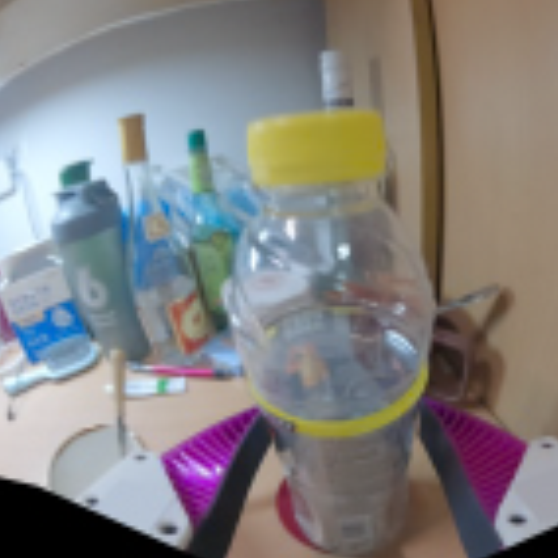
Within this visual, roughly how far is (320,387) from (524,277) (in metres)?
0.193

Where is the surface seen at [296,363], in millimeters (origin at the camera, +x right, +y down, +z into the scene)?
(4, 22, 88)

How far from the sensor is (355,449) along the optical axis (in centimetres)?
9.9

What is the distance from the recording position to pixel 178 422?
0.311 m

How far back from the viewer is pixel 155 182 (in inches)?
13.65

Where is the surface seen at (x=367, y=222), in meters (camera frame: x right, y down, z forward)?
(0.023, -0.015, 0.086)

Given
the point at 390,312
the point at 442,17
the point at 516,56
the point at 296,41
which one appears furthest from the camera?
the point at 296,41

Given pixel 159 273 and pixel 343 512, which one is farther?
pixel 159 273

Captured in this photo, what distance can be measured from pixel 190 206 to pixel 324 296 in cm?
34.3

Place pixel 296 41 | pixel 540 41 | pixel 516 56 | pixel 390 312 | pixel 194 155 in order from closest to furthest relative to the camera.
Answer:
pixel 390 312 < pixel 540 41 < pixel 516 56 < pixel 194 155 < pixel 296 41

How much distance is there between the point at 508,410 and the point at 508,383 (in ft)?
0.091

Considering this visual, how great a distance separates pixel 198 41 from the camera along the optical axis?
505mm

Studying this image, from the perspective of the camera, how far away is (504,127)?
177 mm

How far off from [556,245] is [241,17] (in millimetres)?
624

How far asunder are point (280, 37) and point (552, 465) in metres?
0.681

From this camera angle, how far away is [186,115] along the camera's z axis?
0.560m

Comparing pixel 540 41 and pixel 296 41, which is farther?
pixel 296 41

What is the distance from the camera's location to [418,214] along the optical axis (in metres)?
0.282

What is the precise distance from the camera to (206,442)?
0.114 metres

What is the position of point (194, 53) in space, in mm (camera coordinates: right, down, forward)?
(-176, -405, 514)

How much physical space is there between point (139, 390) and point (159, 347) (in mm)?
59

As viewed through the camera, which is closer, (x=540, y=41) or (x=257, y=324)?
(x=257, y=324)

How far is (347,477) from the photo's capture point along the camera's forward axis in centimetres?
10.8
